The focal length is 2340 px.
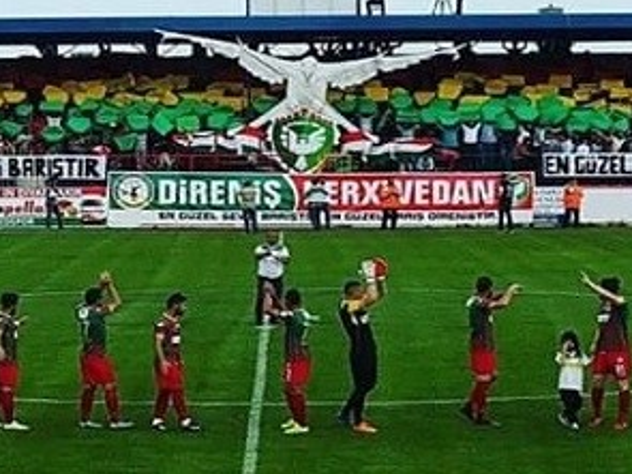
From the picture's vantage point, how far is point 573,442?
26887mm

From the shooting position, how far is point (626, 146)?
75640mm

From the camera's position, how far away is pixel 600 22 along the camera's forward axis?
79.1 meters

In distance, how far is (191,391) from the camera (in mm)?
31810

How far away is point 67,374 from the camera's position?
33614 millimetres

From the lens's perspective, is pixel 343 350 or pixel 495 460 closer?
pixel 495 460

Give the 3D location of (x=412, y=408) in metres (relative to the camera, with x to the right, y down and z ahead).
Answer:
(1.24, 2.20, 30.01)

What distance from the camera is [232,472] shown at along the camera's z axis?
2492cm

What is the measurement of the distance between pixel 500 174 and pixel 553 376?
3710 cm

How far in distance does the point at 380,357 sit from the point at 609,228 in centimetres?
3307

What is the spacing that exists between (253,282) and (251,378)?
1602cm

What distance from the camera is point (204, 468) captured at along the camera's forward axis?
25216 millimetres

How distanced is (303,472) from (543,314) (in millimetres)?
17194

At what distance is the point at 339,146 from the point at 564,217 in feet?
31.5

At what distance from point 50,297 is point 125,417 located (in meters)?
16.5

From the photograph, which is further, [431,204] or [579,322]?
[431,204]

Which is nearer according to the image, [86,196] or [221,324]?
[221,324]

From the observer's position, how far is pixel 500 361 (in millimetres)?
34643

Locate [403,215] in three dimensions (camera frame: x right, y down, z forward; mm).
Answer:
(2631, -641, 70125)

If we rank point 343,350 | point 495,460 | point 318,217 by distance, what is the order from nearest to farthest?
1. point 495,460
2. point 343,350
3. point 318,217

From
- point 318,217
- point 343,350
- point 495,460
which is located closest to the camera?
point 495,460

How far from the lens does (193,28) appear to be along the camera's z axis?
261 feet

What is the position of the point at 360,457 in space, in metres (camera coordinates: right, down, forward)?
(0.50, 2.45, 25.91)
